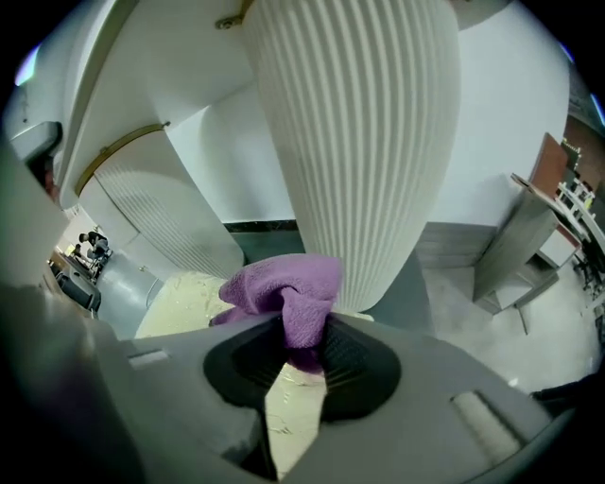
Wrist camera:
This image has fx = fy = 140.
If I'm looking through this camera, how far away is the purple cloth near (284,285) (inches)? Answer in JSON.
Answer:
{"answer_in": 3.9}
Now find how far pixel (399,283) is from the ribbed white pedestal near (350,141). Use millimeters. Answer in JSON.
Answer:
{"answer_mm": 606}
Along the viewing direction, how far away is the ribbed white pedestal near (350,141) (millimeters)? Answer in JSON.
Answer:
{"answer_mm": 108}
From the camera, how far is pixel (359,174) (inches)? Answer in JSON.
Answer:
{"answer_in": 5.1}
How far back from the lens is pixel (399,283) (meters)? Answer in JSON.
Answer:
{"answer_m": 0.517}
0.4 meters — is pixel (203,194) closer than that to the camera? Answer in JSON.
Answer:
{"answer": false}
